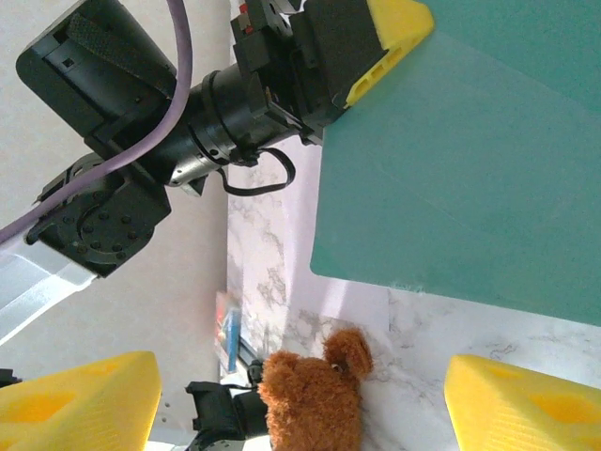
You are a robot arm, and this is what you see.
**Suppose a straight sweep across the picture passes the bear at pixel 315,399 and then the folder at pixel 451,169. Does it end on the right or left side?**
right

**Is the bear at pixel 315,399's pixel column index in the image lower than the folder at pixel 451,169's?**
yes

**A robot reported the bear at pixel 315,399 as the more distant object compared with the folder at pixel 451,169. Was that report accurate?**
yes

**If the camera were focused on the folder at pixel 451,169, would switching to the bear at pixel 315,399 mean focusing nearer?**
no

